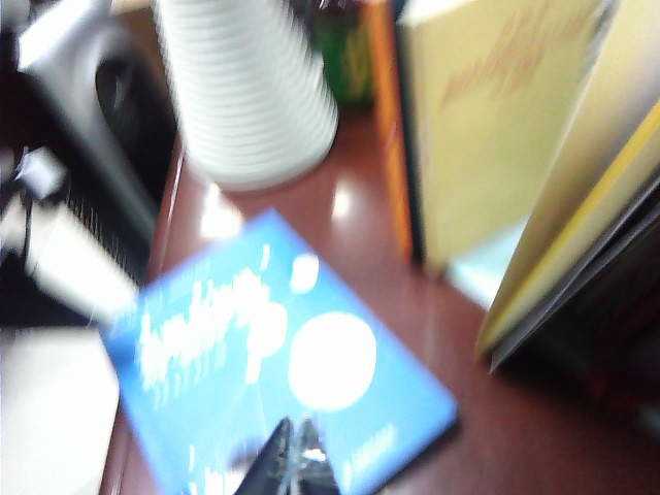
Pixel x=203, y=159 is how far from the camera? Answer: Approx. 0.495m
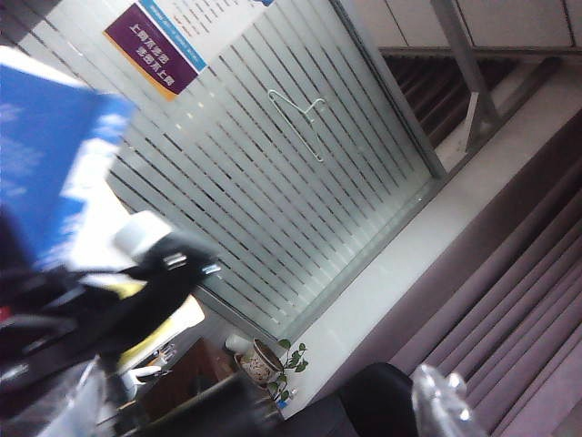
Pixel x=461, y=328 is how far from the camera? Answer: Approx. 1.548m
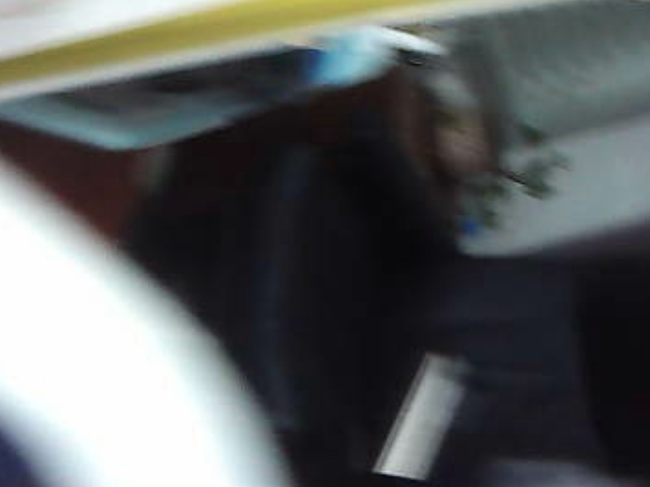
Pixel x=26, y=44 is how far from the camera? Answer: Approx. 0.290m
